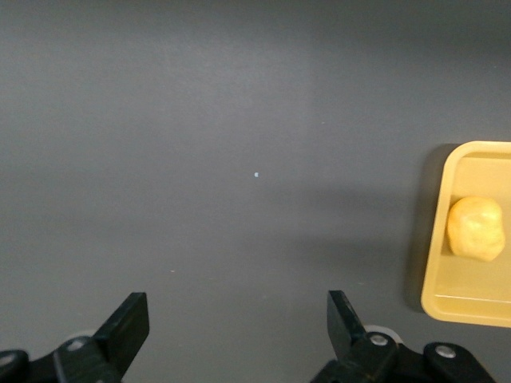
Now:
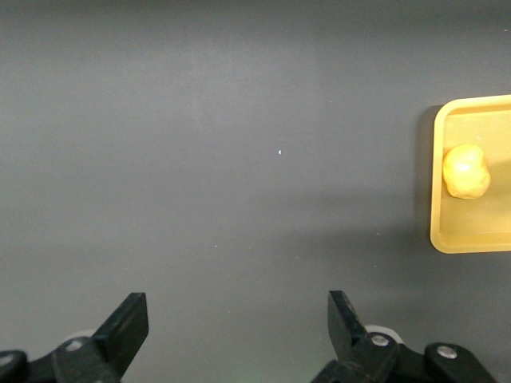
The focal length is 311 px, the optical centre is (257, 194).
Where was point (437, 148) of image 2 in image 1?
[445, 194]
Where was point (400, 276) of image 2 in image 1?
hidden
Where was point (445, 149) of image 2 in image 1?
[453, 197]
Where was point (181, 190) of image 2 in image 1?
[139, 203]
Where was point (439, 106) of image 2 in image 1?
[454, 145]
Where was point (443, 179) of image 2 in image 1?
[446, 233]
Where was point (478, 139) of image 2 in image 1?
[496, 190]
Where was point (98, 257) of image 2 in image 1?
[41, 265]
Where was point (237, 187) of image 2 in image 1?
[203, 208]
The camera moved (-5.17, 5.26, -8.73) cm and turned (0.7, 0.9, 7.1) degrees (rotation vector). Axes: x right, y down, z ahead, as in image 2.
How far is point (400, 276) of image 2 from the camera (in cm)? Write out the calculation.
In image 1: hidden, so can't triangulate
Estimated depth ≈ 58.9 cm
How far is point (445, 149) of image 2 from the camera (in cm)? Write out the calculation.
In image 1: (453, 197)
Lens distortion: small
With the camera's turn undone = (453, 197) rotated by (-0.7, -0.9, -7.1) degrees = (445, 177)
Shift in y = 177 - 149 = 28 px
Pixels from centre = 177 - 194 = -17 px
Depth = (focal length × move down - pixels from centre × move ahead) / shift = (311 × 5.26 - (-17) × (-8.73)) / 28 = (1635.86 - 148.41) / 28 = 1487.45 / 28 = 53.1 cm
